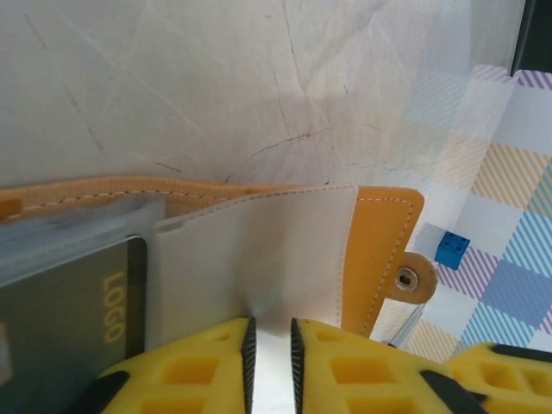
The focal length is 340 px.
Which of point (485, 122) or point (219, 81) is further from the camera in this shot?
point (485, 122)

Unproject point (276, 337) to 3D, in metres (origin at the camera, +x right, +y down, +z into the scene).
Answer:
(0.002, 0.038, 0.100)

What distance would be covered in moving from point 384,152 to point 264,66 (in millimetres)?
103

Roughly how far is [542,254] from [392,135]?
0.515 meters

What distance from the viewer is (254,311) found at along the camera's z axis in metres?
0.090

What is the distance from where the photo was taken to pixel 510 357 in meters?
0.114

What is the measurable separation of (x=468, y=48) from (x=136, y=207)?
23.7 cm

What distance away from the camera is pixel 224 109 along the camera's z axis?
79mm

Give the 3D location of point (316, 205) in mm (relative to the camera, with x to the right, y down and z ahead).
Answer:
(12, -1, 87)

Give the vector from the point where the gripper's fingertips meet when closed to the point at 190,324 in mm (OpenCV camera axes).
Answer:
(-19, -9, -18)

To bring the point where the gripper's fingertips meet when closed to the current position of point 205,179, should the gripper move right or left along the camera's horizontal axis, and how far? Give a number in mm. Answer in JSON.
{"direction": "left", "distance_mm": 17}

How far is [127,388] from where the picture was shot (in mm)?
57

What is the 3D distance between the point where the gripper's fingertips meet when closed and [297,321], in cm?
1.2

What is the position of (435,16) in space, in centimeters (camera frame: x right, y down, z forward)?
(7.5, -8.8, 15.3)

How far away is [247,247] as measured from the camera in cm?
8.0

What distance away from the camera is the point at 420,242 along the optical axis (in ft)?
1.150

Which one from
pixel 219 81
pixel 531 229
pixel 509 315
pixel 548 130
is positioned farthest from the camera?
pixel 509 315

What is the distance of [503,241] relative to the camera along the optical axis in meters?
0.550

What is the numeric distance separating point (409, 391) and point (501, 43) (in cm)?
33.0

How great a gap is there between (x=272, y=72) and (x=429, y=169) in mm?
206

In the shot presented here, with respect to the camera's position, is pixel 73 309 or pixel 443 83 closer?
pixel 73 309

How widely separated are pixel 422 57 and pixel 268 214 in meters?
0.130

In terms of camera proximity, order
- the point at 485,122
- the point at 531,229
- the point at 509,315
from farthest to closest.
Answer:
the point at 509,315, the point at 531,229, the point at 485,122

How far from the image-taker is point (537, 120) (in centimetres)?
49.8

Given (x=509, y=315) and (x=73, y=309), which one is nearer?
(x=73, y=309)

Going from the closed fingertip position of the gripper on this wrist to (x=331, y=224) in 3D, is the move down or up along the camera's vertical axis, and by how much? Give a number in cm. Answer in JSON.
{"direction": "up", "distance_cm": 3.1}

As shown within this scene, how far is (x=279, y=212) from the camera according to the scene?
8.2cm
